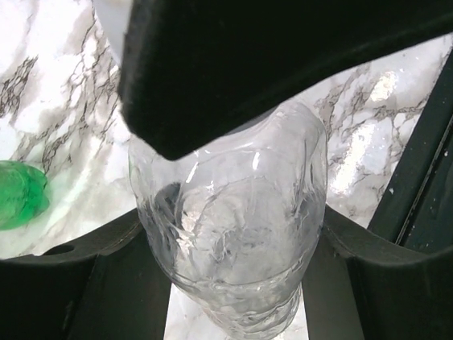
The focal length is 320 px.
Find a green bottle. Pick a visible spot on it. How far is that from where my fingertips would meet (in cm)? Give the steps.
Where the fingertips would meet: at (238, 190), depth ≈ 14.9 cm
Green bottle: at (19, 199), depth ≈ 25.6 cm
Forward = object depth - fingertip depth = 25.6 - 14.9 = 10.7 cm
Right of the fingertips ≈ -18.4 cm
Down from the fingertips ≈ 2.1 cm
Straight-line distance = √(forward² + right² + down²) = √(10.7² + (-18.4)² + 2.1²) = 21.4 cm
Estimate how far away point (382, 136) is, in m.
0.315
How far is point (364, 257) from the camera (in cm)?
6.4
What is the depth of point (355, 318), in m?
0.065
